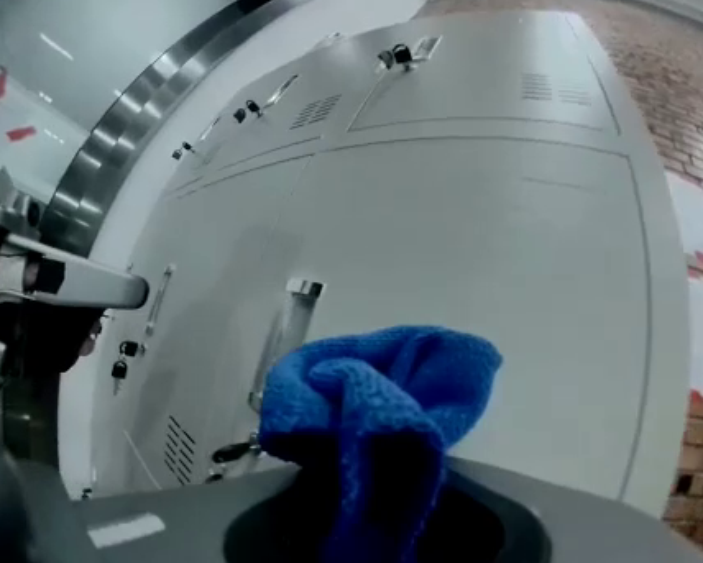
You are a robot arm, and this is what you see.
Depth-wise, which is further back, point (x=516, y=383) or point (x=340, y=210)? Point (x=340, y=210)
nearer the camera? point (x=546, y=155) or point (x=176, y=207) Point (x=546, y=155)
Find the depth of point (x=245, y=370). 19.1 cm
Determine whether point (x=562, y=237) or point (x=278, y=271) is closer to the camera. Point (x=562, y=237)
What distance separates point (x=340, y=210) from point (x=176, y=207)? 43.7 cm
